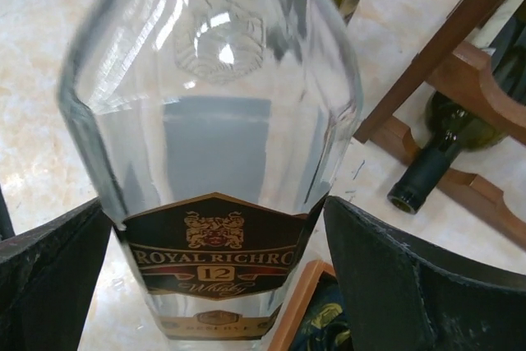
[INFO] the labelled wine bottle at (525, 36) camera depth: 13 inches
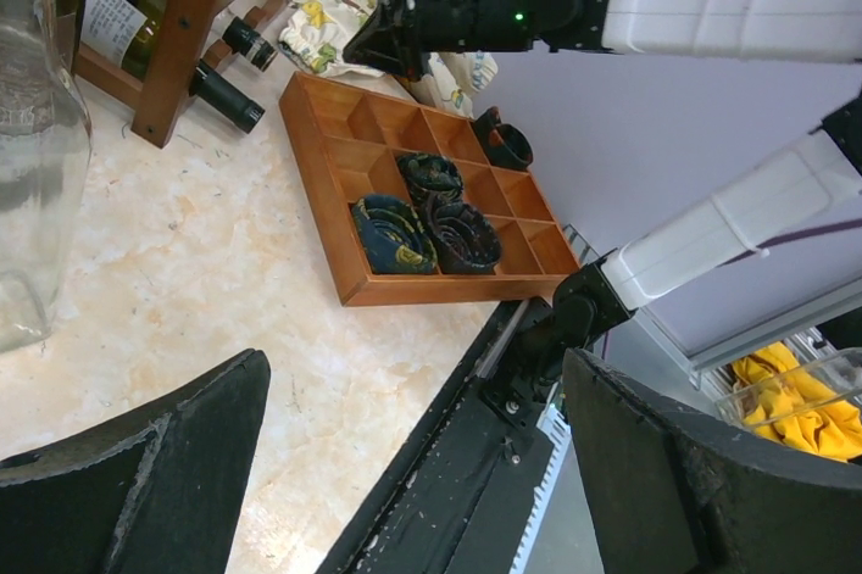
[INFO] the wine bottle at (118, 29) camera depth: 17 inches
